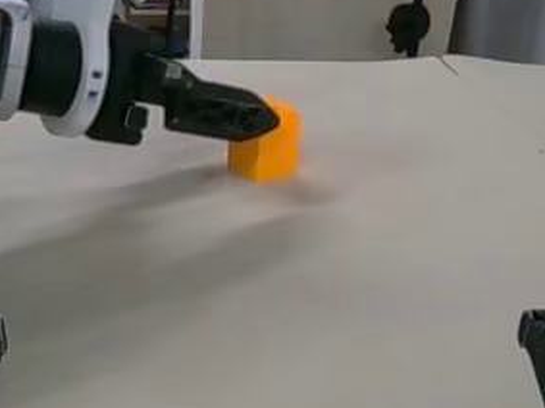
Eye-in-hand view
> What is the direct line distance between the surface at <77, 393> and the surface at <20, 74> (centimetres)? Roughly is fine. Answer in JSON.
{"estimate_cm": 16}
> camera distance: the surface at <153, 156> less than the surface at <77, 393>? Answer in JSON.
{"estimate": false}
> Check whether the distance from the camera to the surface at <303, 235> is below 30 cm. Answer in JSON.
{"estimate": false}
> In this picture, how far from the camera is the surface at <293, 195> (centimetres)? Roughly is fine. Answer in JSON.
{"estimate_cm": 44}
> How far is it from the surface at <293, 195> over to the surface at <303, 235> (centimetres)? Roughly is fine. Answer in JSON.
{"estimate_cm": 5}
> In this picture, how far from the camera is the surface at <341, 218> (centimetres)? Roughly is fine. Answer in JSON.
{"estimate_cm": 41}
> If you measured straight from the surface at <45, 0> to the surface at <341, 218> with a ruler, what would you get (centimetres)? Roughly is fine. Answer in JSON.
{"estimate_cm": 19}
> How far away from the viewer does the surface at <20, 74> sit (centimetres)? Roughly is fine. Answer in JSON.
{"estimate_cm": 34}
